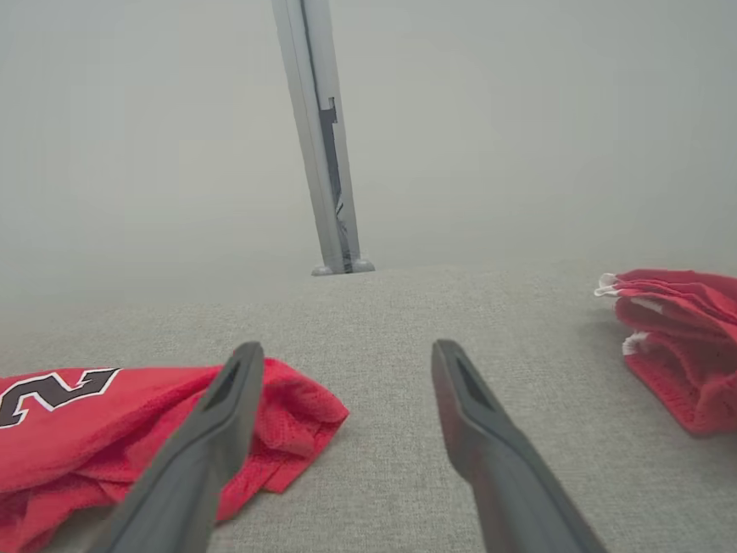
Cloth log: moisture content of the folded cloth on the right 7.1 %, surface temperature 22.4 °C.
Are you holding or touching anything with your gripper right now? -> No, my gripper is open with nothing held between its fingers.
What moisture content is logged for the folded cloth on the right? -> 7.1 %
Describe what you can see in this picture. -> Two grey gripper fingers reach over a grey fabric-like surface with a red cloth bearing black-and-white lettering on the left, a folded cloth on the right, and a metal post standing at the back against a plain pale background.
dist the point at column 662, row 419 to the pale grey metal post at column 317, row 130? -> 577 mm
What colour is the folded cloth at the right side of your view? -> Red
